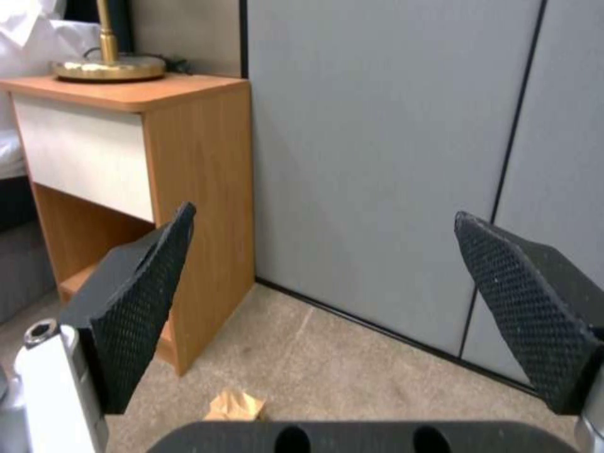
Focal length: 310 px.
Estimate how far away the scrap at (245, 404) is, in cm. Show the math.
Physical span ~ 9.9 cm
Edges: (209, 404), (265, 405)
Apparent span = sqrt((265 - 209)**2 + (405 - 404)**2) = 56 px
Distance from the camera = focal length * physical span / apparent span = 310 * 9.9 / 56 = 54.8 cm
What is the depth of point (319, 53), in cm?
65.3
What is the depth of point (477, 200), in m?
0.593
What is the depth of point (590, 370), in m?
0.068
